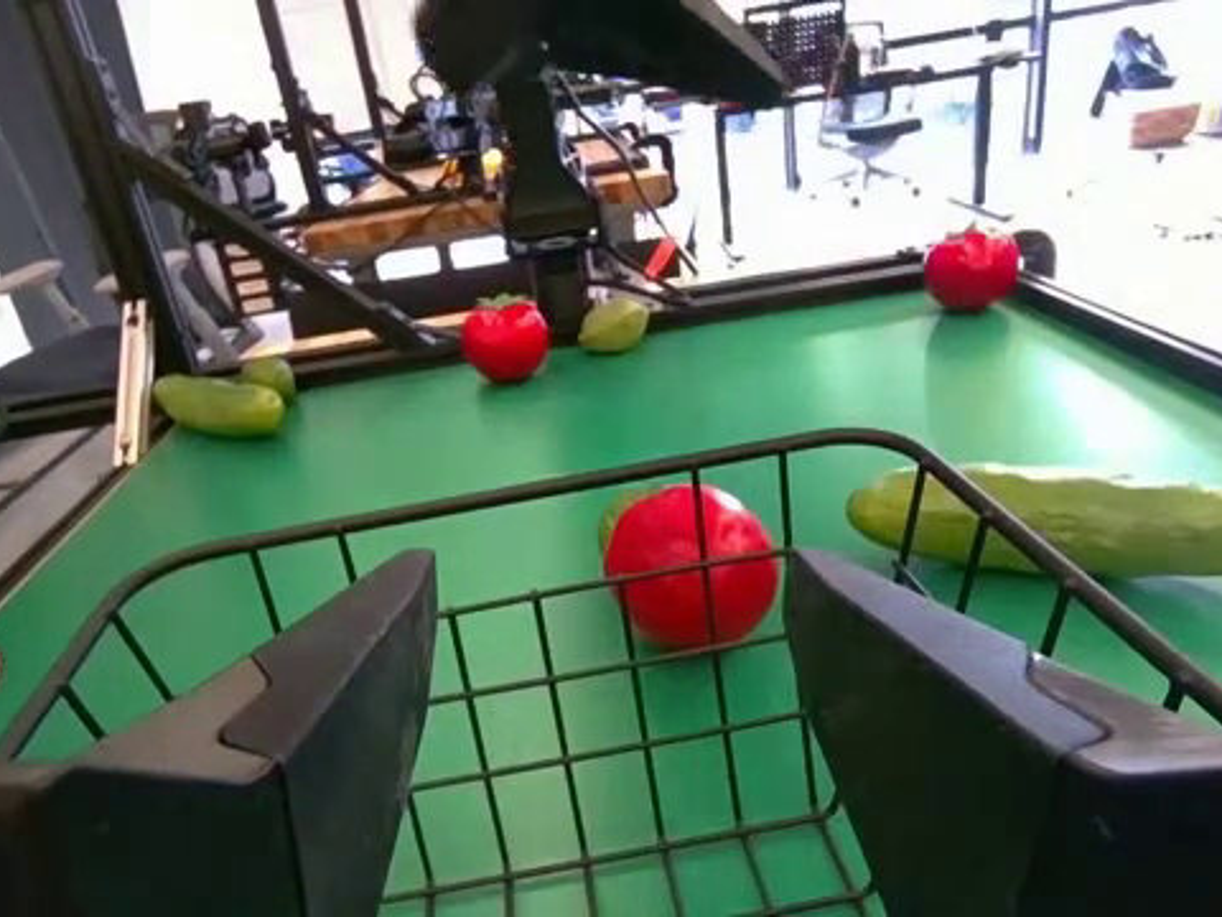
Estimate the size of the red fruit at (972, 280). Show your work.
Actual size ~ 6.2 cm
Edge pixels: (972, 230), (972, 312)
Apparent size = 312 - 230 = 82 px
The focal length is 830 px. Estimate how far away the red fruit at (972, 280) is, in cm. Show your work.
Distance = focal length * actual size / apparent size = 830 * 6.2 / 82 = 62.8 cm
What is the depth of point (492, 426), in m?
0.606
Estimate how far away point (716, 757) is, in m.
0.291
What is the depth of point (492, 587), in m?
0.413
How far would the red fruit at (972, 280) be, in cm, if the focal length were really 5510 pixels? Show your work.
Distance = focal length * actual size / apparent size = 5510 * 6.2 / 82 = 416.6 cm
